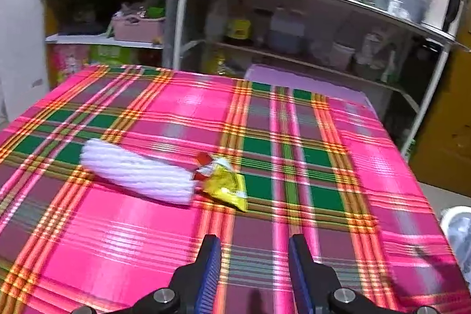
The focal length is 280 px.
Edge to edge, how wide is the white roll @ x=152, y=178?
Around 31 millimeters, I'd say.
